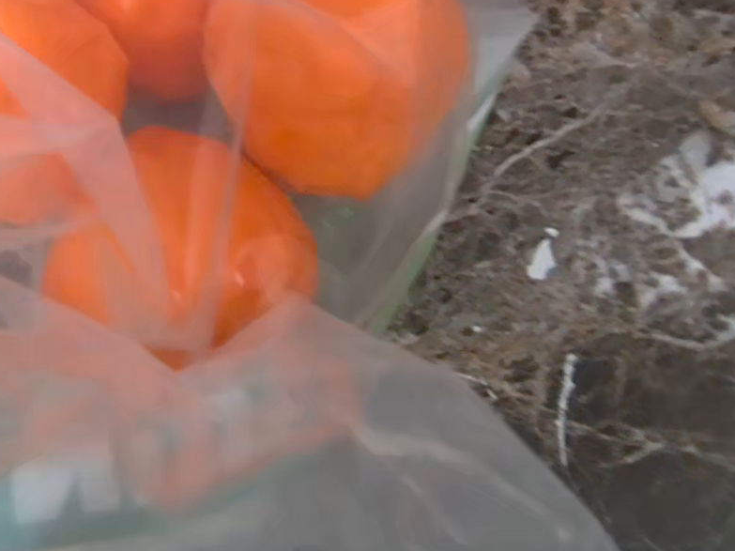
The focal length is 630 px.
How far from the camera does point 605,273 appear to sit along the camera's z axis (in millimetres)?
208

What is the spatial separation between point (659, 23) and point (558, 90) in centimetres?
3.3

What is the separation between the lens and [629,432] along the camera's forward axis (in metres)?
0.20

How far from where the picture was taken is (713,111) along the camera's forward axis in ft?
0.71

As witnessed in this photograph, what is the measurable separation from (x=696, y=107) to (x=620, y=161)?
0.082 ft

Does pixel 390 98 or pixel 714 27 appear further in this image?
pixel 714 27

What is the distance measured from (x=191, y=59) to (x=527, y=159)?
0.349ft

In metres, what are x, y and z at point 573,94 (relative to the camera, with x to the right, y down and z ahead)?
(0.058, -0.052, 0.219)

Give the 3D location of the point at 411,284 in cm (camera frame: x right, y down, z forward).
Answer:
(1.1, 0.2, 20.7)

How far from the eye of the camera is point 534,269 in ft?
0.68

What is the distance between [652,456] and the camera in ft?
0.65

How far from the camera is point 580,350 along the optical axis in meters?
0.20

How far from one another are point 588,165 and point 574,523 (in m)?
0.09

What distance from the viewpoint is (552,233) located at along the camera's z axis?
0.689 ft

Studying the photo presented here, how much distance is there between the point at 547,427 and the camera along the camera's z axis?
0.655 ft

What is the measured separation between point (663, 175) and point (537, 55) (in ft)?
0.16

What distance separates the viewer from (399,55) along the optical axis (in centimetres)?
16.2

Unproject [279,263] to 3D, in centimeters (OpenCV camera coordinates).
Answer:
(-2.3, -0.3, 16.2)
